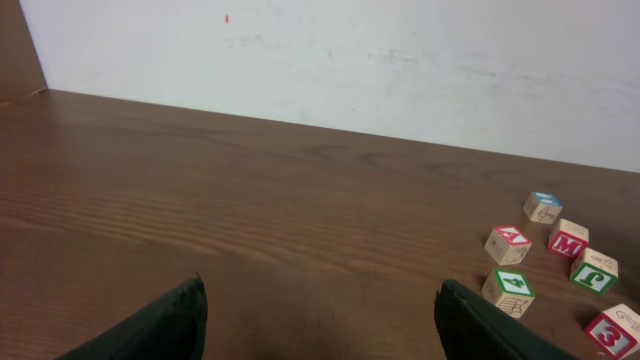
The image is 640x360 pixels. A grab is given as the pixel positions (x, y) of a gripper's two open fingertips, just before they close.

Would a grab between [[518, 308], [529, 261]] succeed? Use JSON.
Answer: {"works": false, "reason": "finger_hits_object"}

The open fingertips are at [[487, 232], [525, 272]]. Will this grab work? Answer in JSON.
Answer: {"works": true}

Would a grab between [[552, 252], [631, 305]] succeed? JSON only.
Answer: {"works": true}

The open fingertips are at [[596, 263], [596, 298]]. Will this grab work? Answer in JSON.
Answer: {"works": true}

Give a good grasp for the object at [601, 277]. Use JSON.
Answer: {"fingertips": [[559, 262], [616, 289]]}

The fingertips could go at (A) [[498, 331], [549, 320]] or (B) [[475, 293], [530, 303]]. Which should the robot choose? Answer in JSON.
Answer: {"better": "B", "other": "slips"}

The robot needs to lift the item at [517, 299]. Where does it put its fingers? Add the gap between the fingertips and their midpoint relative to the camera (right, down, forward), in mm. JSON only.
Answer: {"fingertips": [[483, 266], [526, 338]], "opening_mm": 80, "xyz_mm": [171, 112, 307]}

